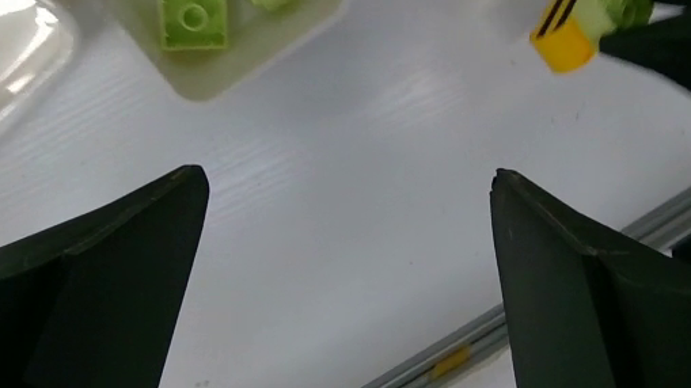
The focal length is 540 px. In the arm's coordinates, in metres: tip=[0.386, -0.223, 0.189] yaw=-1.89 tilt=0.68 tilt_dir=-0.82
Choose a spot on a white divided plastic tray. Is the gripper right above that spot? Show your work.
White divided plastic tray: pixel (273, 52)
Spot straight below the gripper: (245, 67)
Gap right in the image ≈ 0.006 m
Gap up in the image ≈ 0.017 m
Image right, in the arm's axes = (cos(yaw), sin(yaw)) = (cos(-1.89), sin(-1.89)) = (-0.314, -0.949)
Image up, in the arm's axes = (-sin(yaw), cos(yaw)) = (0.949, -0.314)
Move = gap right × image right + gap up × image up = 0.006 × (-0.314, -0.949) + 0.017 × (0.949, -0.314) = (0.014, -0.011) m
Target = tip + move = (0.386, -0.223) + (0.014, -0.011) = (0.400, -0.234) m
Distance to move = √(0.014² + (-0.011)²) = 0.018 m
Lined up (within 0.02 m)? 0.018 < 0.02, so yes
